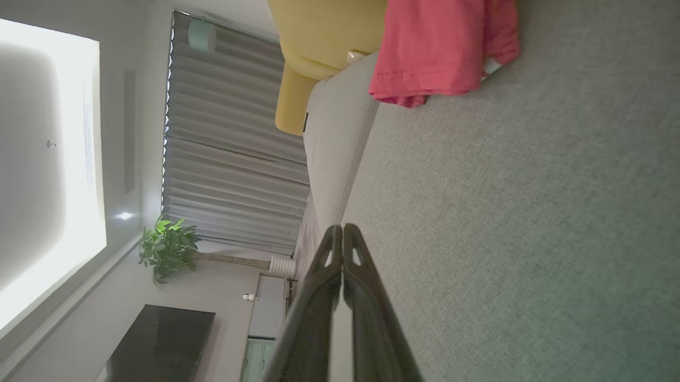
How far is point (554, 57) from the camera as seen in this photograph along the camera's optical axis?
0.427 feet

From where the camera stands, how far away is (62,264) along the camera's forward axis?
255.0 cm

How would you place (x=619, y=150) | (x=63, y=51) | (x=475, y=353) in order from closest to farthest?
(x=619, y=150) < (x=475, y=353) < (x=63, y=51)

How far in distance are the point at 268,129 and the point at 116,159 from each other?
1905 millimetres

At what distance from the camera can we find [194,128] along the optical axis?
358.8 centimetres

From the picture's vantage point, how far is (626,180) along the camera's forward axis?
0.097m

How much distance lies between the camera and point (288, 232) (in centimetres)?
440.8

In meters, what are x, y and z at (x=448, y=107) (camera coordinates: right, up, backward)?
(0.085, 0.083, -0.205)

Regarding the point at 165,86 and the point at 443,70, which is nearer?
the point at 443,70

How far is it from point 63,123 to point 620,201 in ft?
11.179

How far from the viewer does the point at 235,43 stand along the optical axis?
3250 mm

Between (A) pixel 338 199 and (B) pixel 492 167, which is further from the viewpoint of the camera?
(A) pixel 338 199

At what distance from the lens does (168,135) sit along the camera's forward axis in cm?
357.4

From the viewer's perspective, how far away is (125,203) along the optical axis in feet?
11.549

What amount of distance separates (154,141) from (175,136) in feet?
0.976

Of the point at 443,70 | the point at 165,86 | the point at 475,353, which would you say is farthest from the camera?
the point at 165,86

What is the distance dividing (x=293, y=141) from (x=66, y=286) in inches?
120.59

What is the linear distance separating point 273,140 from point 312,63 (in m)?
2.359

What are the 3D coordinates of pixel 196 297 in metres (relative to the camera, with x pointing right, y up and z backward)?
(-1.760, -1.048, -3.166)

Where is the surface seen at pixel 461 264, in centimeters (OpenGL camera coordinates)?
(7.6, -3.3, -16.3)

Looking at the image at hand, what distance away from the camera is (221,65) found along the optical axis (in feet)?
10.942

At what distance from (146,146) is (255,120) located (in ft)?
5.084
